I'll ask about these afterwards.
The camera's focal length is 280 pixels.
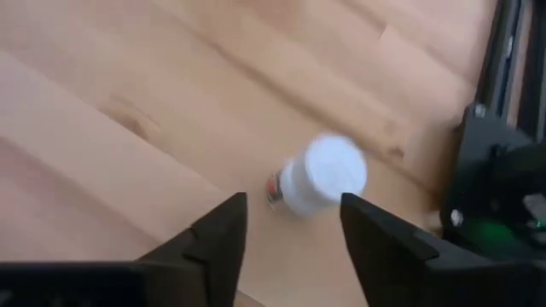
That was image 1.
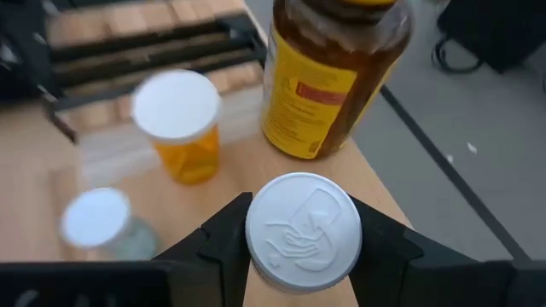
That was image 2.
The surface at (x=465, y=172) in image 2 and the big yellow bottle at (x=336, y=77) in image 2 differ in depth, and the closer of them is the big yellow bottle at (x=336, y=77) in image 2.
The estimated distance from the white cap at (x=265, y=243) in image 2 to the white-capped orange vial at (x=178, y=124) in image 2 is 8.6 cm.
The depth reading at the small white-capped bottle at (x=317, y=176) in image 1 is 12.5 cm.
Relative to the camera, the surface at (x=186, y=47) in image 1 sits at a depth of 20.5 cm.
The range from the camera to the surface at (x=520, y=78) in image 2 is 185.2 cm.
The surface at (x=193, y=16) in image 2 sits 51.1 cm from the camera.
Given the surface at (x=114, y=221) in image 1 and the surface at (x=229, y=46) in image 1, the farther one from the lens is the surface at (x=229, y=46) in image 1.
